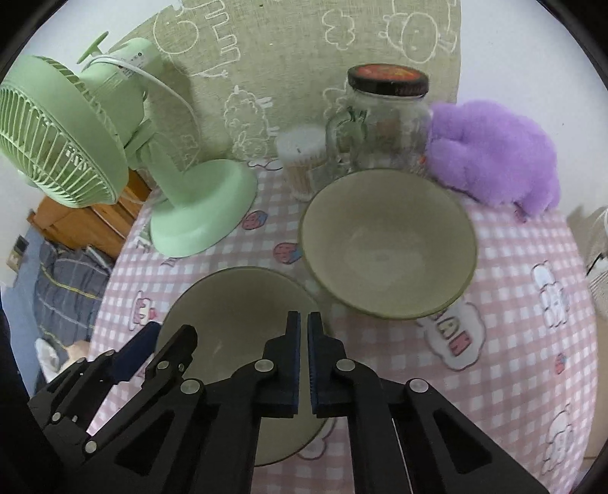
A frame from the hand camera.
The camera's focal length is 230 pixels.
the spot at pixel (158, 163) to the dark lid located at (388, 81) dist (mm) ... 251
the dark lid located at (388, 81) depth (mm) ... 129
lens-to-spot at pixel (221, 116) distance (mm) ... 273
